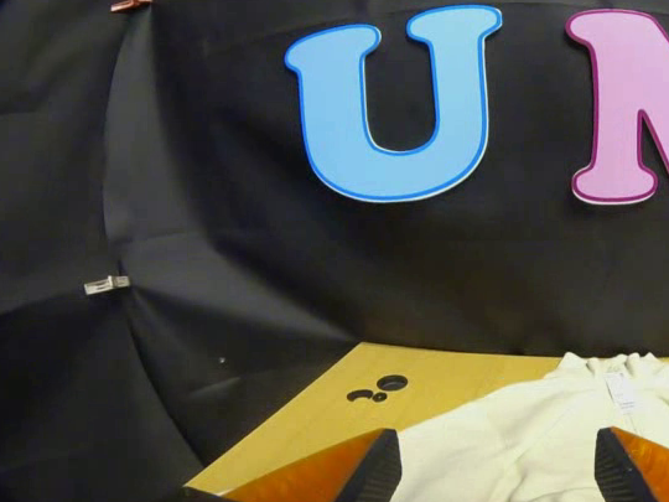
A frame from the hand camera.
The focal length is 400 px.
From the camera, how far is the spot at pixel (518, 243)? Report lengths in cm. 51.1 cm
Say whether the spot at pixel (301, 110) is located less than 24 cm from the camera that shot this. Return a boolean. false
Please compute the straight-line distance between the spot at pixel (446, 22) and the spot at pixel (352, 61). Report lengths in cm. 15.1 cm
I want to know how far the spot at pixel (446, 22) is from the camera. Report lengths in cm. 45.3 cm
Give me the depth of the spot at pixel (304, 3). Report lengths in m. 0.561 m
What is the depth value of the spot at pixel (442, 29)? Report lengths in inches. 18.0 in
